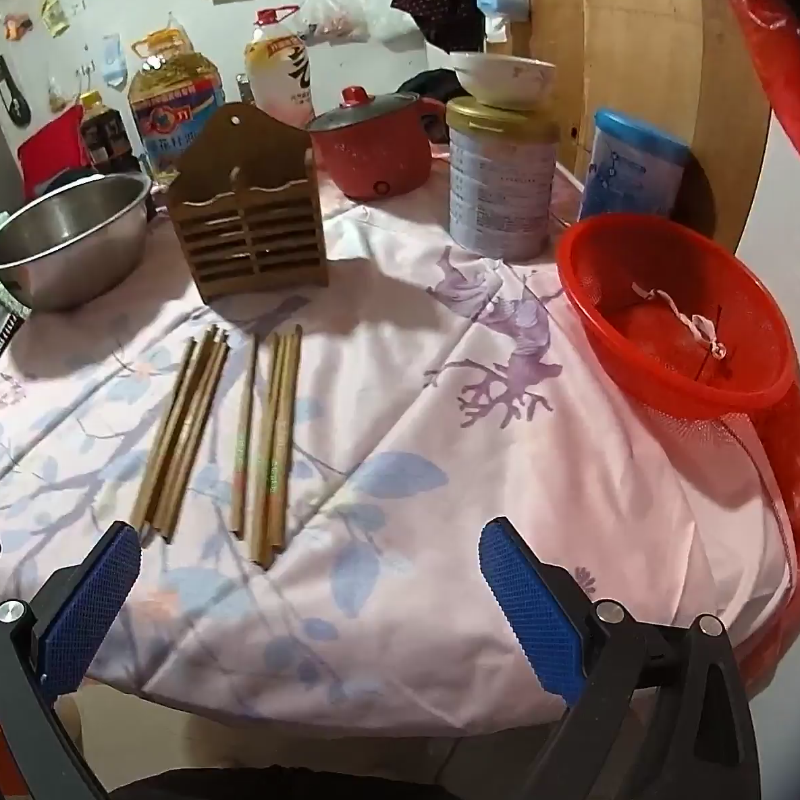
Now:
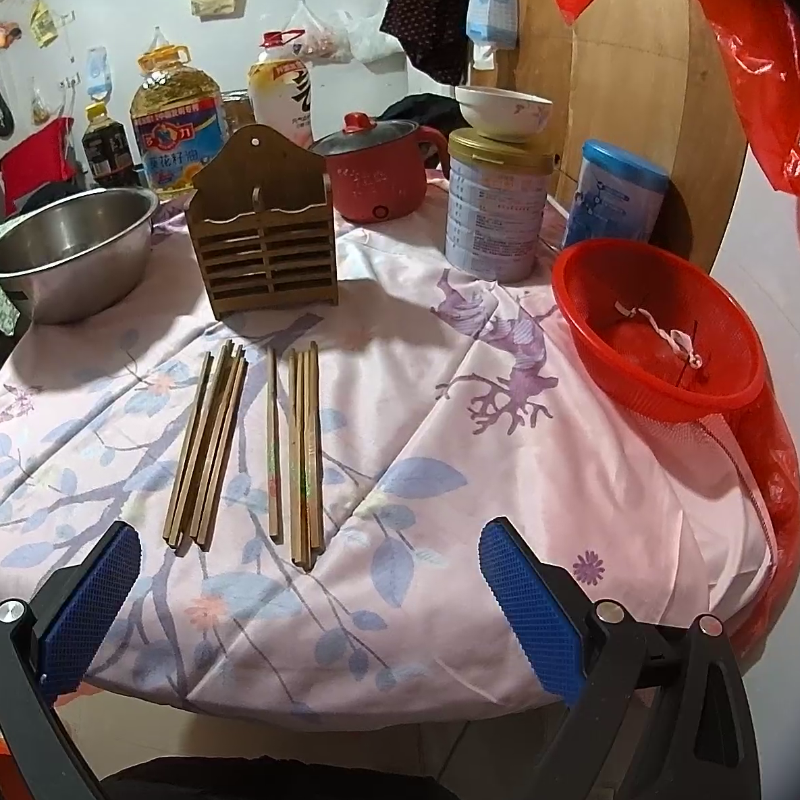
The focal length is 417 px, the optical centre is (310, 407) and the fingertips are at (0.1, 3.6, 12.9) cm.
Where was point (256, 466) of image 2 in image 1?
[226, 457]
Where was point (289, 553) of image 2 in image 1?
[249, 550]
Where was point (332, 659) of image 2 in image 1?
[281, 666]
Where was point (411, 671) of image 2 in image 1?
[364, 687]
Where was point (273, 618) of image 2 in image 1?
[223, 617]
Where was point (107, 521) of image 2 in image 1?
[81, 510]
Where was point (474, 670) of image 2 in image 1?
[435, 692]
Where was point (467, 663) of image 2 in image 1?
[426, 685]
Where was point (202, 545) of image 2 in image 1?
[165, 537]
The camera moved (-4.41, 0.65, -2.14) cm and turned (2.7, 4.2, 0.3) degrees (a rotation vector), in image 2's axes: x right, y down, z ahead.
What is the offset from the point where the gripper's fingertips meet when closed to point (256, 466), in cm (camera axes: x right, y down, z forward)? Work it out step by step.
In image 1: (226, 457)
Lens distortion: small
With the camera's turn undone = (226, 457) rotated by (-2.7, -4.2, -0.3) degrees = (193, 479)
Disparity in x = 193 - 256 = -63 px
Pixels from centre = 193 - 310 = -117 px
Depth = (focal length * move right - pixels from centre * move ahead) / disparity = (417 * (-4.41) - (-117) * (-2.14)) / (-63) = (-1838.97 - 250.38) / (-63) = -2089.35 / (-63) = 33.2 cm
Right of the camera = (x - centre x) * depth / focal length = (256 - 310) * 33.2 / 417 = -4.3 cm
Down from the camera = (y - centre y) * depth / focal length = (466 - 407) * 33.2 / 417 = 4.7 cm
From the fingertips = (right, down, depth) - fingertips = (-4.3, 4.7, 33.2) - (0.1, 3.6, 12.9) = (-4.4, 1.1, 20.3) cm
Between the fingers? no
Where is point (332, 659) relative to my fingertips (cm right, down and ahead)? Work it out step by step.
In image 1: (281, 666)
Lens distortion: too large to triangulate
Depth ~ 21.7 cm
Right of the camera ~ 1.3 cm
Down from the camera ~ 15.2 cm
From the fingertips = (right, down, depth) - fingertips = (1.3, 15.2, 21.7) - (0.1, 3.6, 12.9) = (1.2, 11.6, 8.8) cm
Between the fingers? no
